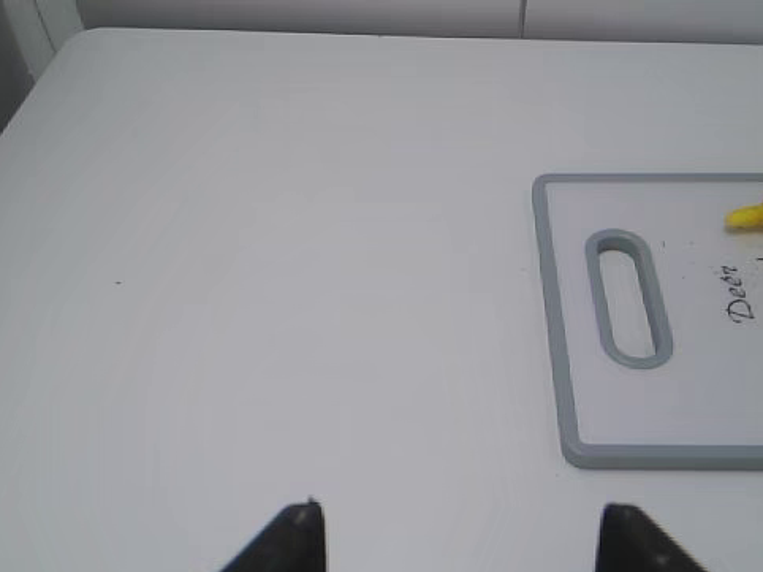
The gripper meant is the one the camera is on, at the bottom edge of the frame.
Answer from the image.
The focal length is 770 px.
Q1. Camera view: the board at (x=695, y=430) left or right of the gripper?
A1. right

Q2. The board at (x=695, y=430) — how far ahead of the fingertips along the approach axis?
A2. ~263 millimeters

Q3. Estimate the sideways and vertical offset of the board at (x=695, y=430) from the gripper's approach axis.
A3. right: 125 millimeters, down: 103 millimeters

